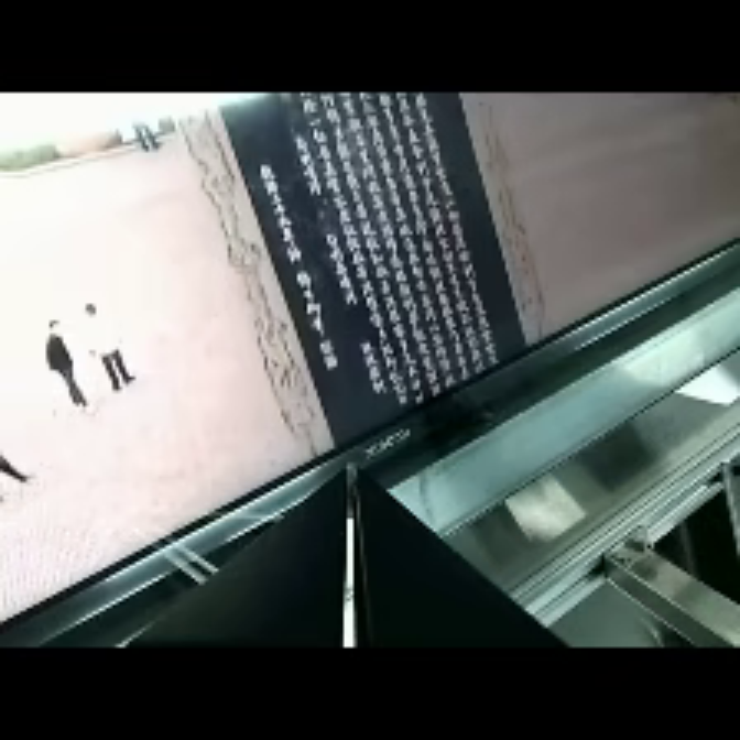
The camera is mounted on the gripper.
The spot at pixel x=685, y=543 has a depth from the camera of 0.521 m.
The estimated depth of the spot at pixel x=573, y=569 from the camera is 0.464 m.
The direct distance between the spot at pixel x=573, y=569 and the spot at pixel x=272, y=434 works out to 0.215 m.
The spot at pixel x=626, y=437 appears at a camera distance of 0.482 m.
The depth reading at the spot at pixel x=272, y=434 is 0.358 m.
